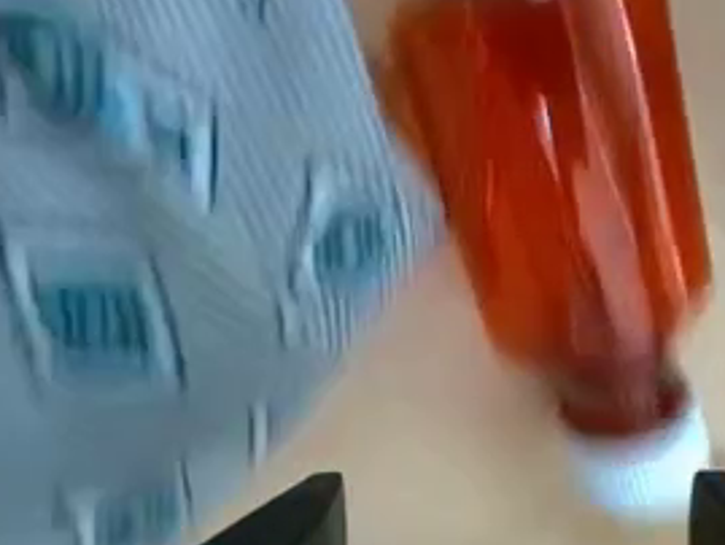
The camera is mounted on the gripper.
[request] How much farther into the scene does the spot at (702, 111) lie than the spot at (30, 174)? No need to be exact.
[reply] 3 inches
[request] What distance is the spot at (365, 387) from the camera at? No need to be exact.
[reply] 7 inches
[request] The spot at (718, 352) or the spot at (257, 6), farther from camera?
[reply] the spot at (718, 352)
